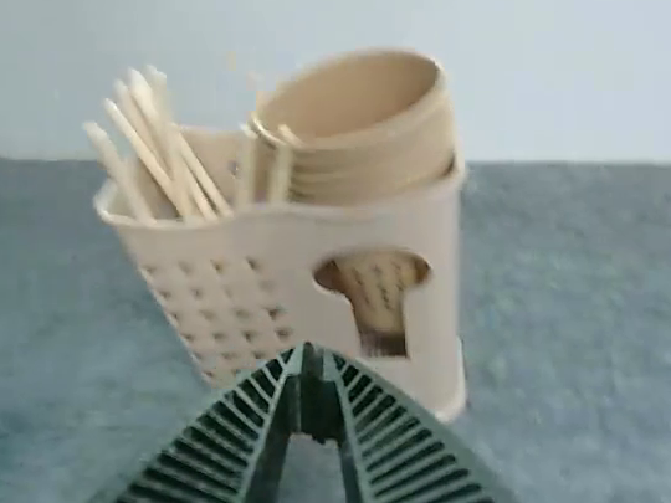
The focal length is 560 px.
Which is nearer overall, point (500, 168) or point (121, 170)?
point (121, 170)

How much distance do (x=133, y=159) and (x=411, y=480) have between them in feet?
0.704

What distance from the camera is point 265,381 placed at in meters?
0.118

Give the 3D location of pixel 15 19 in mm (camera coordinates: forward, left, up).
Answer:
(515, 290, 211)

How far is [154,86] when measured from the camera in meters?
0.269

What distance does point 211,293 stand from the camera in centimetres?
24.8

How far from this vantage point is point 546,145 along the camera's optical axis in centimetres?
46.6

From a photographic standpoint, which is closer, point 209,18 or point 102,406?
point 102,406

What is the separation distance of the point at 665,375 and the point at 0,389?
410 millimetres

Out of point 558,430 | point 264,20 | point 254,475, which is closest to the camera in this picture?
point 254,475

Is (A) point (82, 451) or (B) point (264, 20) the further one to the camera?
(B) point (264, 20)

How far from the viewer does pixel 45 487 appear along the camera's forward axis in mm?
316

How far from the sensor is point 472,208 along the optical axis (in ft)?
1.458

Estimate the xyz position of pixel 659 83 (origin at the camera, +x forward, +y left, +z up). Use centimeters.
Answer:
(41.0, -24.0, 12.4)

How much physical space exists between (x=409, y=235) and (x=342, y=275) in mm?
39

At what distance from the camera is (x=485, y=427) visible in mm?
301

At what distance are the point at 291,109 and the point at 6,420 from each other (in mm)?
275

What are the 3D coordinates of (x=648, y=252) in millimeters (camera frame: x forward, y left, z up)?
(380, -214, -1)

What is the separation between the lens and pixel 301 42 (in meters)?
0.460

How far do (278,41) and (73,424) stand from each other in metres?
0.322

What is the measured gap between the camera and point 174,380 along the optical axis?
0.359 m

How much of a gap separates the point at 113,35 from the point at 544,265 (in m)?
0.411

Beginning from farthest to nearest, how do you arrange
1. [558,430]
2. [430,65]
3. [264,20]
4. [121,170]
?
[264,20] > [558,430] > [121,170] > [430,65]
